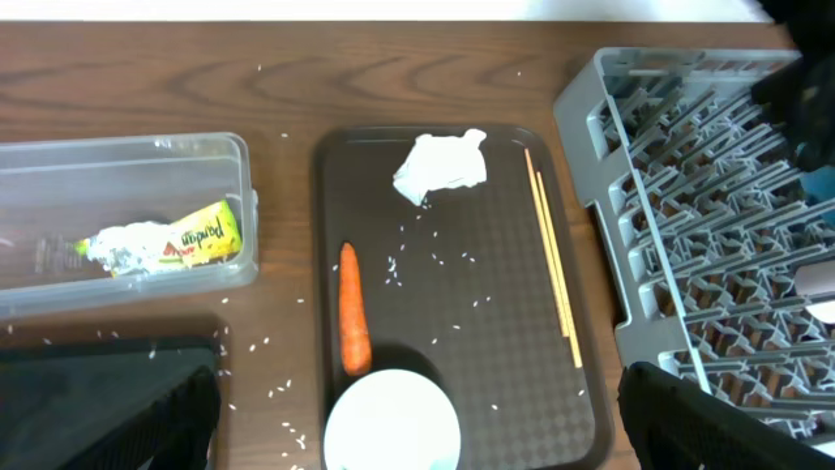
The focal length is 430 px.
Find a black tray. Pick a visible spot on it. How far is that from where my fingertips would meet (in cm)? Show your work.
Where the fingertips would meet: pixel (416, 385), depth ≈ 9.5 cm
Black tray: pixel (500, 364), depth ≈ 45.5 cm
Forward = object depth − fingertip depth = 45.5 − 9.5 = 36.0 cm
Right of the fingertips ≈ 8.6 cm
Down from the fingertips ≈ 10.5 cm
Straight-line distance = √(forward² + right² + down²) = √(36.0² + 8.6² + 10.5²) = 38.5 cm
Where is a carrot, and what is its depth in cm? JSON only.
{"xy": [355, 340], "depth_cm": 41.5}
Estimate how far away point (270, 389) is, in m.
0.413
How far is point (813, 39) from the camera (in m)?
0.314
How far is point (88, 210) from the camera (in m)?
0.436
